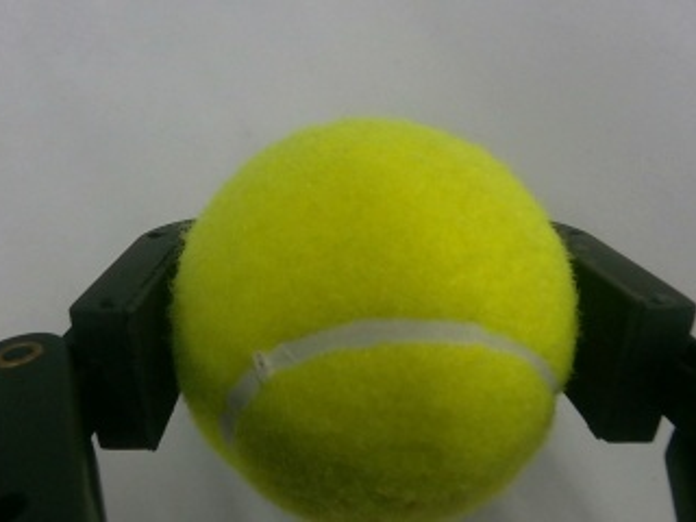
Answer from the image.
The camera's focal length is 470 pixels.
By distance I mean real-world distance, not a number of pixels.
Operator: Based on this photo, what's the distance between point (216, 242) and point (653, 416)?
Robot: approx. 0.076 m
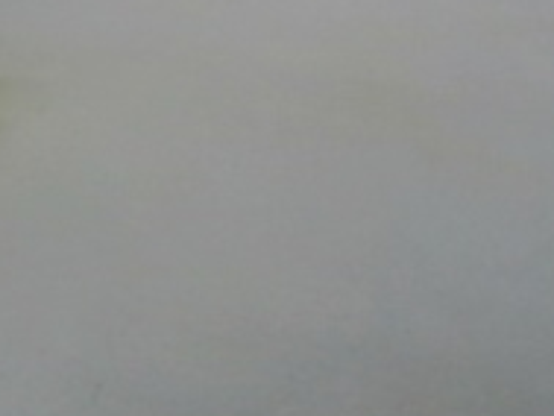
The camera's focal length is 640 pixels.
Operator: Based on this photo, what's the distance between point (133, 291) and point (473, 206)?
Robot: approx. 0.115 m
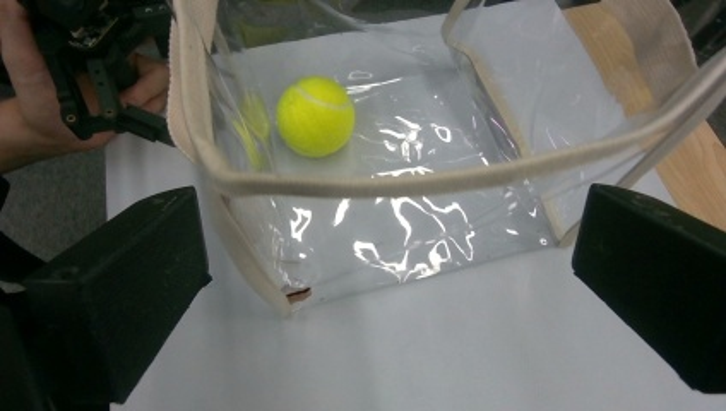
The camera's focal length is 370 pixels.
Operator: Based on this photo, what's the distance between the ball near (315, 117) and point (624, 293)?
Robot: approx. 0.263 m
